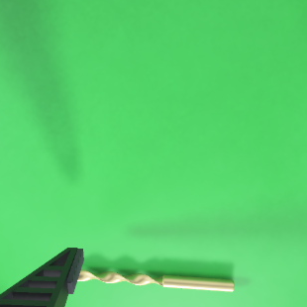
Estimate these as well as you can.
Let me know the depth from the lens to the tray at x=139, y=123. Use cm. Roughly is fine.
14 cm
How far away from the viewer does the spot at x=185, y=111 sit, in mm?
140 mm
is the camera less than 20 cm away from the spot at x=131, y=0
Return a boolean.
true
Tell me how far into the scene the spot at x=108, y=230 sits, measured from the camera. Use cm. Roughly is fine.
16 cm
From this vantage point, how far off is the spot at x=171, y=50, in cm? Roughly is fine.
13 cm
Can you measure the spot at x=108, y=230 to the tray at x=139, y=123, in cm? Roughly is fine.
4 cm
